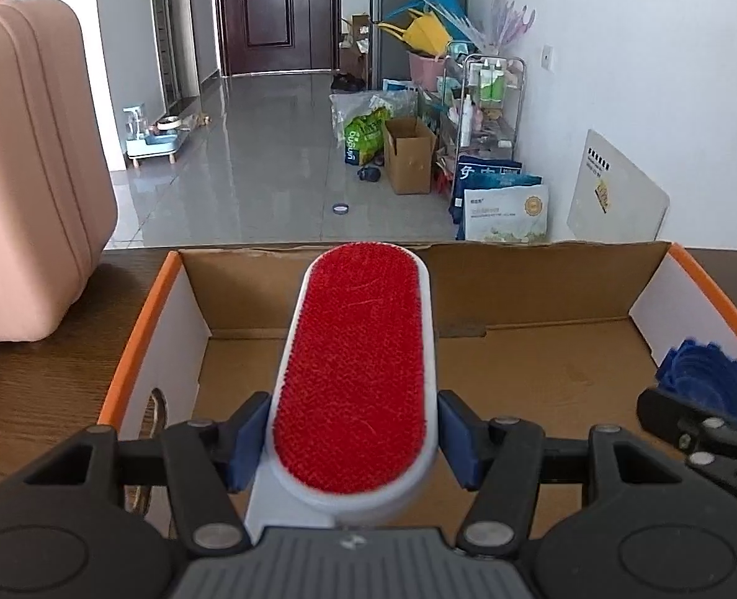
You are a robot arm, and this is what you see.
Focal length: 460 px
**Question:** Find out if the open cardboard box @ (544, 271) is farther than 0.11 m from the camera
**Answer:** yep

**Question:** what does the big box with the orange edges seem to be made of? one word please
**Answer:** cardboard

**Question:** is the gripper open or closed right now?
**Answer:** closed around an object

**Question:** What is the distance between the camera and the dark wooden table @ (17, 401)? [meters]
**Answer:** roughly 0.24 m

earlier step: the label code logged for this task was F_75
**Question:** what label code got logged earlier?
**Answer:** the label code logged earlier was F_75.

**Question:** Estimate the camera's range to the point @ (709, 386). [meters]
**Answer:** roughly 0.16 m

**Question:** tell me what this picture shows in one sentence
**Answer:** a gripper is holding a white tool with a red fuzzy pad over an open cardboard box on a dark wooden table, with a tiled room and some household stuff in the background.

